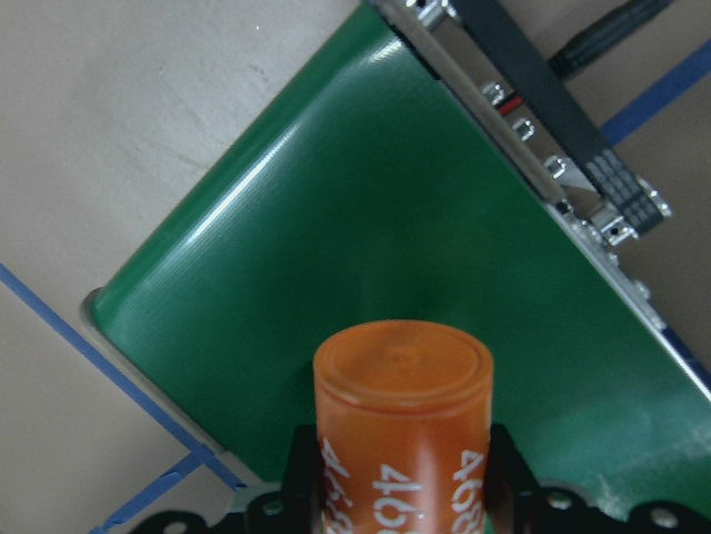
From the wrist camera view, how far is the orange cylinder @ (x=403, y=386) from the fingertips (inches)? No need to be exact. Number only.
2
